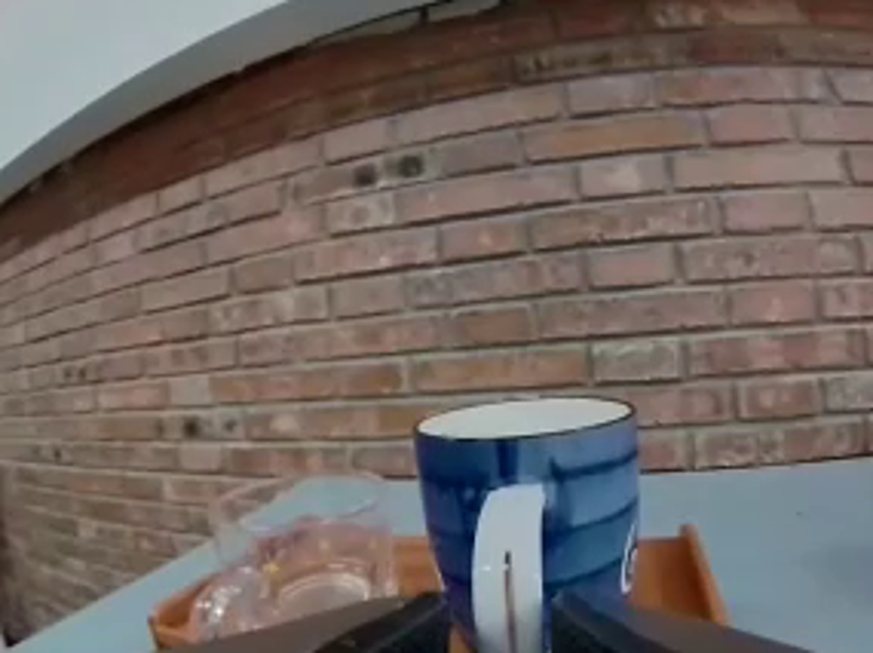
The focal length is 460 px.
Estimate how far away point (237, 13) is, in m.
0.500
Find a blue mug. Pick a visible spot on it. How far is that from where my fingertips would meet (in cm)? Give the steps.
Where the fingertips would meet: at (457, 594), depth ≈ 10.7 cm
Blue mug: at (522, 482), depth ≈ 13.3 cm
Ahead = object depth − fingertip depth = 13.3 − 10.7 = 2.6 cm
Right of the fingertips ≈ 1.7 cm
Down from the fingertips ≈ -2.2 cm
Total distance = √(ahead² + right² + down²) = √(2.6² + 1.7² + (-2.2)²) = 3.8 cm
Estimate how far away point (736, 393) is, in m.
0.534
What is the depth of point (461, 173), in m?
0.588
